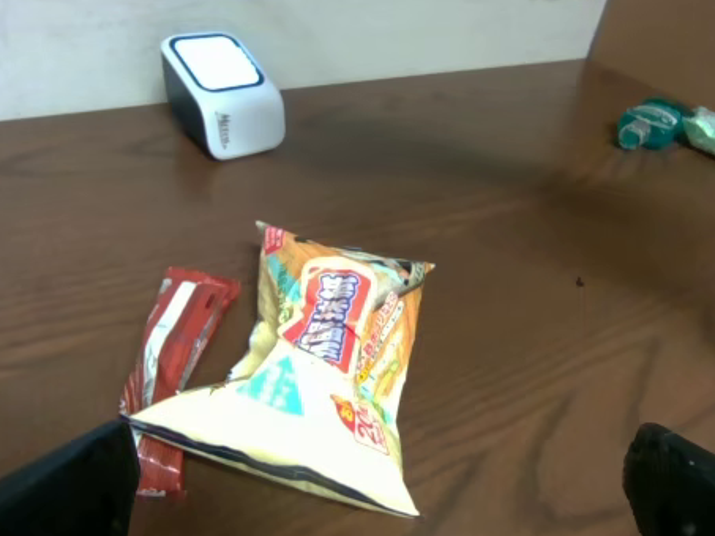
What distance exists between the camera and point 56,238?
40.2 cm

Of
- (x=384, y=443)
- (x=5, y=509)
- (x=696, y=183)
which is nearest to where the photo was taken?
(x=5, y=509)

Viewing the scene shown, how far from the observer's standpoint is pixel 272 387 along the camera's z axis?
0.242 meters

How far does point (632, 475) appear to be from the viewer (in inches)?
3.58

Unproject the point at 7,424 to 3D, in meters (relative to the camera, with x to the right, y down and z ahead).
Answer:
(-0.188, 0.085, 0.281)

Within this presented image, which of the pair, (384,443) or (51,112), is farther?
(51,112)

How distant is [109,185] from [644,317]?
477 mm

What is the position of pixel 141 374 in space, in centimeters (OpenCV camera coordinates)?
(-13.0, 6.4, 31.2)

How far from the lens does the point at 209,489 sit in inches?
10.50

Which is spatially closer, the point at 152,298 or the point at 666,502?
the point at 666,502

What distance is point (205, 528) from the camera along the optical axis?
252 millimetres

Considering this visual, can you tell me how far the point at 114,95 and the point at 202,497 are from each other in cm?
47.9

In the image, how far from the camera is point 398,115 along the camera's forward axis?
2.187ft

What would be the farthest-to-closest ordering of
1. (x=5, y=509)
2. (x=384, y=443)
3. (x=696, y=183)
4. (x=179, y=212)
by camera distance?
(x=696, y=183) > (x=179, y=212) > (x=384, y=443) > (x=5, y=509)

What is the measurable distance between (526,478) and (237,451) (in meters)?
0.169

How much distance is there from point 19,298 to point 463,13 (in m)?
0.696

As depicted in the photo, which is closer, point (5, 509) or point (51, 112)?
point (5, 509)

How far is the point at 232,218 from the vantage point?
1.476 ft

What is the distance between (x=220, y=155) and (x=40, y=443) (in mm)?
315

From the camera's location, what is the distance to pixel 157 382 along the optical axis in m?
0.306

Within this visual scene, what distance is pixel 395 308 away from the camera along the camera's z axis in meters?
0.330

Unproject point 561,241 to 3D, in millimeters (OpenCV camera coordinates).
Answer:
(197, -25, 486)

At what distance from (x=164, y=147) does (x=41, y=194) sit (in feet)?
0.420
